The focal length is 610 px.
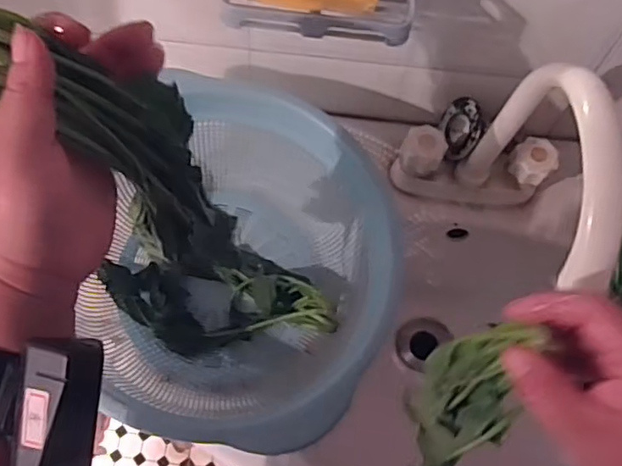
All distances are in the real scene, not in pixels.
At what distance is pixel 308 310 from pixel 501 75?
0.27 meters

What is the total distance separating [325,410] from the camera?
42.6cm

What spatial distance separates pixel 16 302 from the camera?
0.26 meters

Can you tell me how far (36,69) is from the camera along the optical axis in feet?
0.81

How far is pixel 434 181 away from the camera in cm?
60.1

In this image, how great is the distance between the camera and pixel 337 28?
415 millimetres

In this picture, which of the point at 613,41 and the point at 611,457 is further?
the point at 613,41

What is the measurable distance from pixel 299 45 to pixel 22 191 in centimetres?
36.1

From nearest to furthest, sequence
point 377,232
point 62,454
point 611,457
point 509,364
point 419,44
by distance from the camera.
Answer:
point 62,454 → point 611,457 → point 509,364 → point 377,232 → point 419,44

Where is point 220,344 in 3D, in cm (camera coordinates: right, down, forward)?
(-8.1, 10.0, 53.5)

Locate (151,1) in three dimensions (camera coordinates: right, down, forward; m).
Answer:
(-0.137, -0.196, 0.524)

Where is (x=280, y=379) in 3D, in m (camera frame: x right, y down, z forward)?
(-0.028, 0.133, 0.546)

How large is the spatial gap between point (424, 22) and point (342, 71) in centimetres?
8.5

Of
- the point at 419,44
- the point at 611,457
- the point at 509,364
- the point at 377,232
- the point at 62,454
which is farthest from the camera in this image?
the point at 419,44

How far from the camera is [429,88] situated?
58.6 centimetres

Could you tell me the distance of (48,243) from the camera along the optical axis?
26.1cm

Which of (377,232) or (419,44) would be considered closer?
(377,232)

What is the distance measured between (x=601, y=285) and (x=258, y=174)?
33.1cm

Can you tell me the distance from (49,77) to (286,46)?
13.15 inches

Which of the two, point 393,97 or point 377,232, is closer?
point 377,232

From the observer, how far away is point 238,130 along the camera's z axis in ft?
1.94

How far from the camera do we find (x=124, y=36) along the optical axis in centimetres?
29.5

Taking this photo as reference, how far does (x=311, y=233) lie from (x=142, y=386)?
208mm
